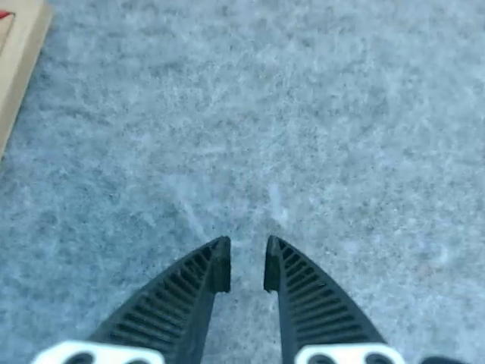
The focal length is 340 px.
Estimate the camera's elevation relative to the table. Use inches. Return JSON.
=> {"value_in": 5.8}
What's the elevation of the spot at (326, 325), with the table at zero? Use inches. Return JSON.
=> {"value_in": 2.2}
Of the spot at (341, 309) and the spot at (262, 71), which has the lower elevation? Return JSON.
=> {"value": "spot at (262, 71)"}
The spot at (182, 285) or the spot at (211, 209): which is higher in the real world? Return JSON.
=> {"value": "spot at (182, 285)"}
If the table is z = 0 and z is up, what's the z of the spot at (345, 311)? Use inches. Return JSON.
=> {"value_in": 2.0}
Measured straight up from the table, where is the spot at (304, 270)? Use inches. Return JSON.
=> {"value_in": 1.5}
